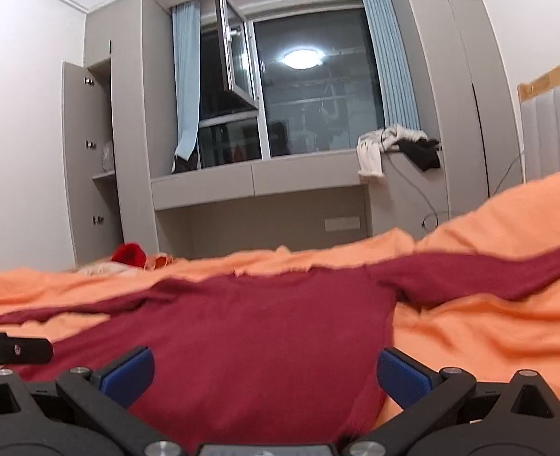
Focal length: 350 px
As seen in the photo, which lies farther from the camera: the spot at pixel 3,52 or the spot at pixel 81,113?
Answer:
The spot at pixel 81,113.
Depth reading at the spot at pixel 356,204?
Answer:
Approx. 2.53 meters.
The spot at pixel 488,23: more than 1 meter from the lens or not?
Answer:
Yep.
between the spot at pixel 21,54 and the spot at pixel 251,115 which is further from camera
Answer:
The spot at pixel 251,115.
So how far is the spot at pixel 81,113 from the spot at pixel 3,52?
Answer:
Approx. 0.85 meters.
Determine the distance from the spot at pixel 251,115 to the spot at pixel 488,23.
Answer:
Approx. 1.97 meters.
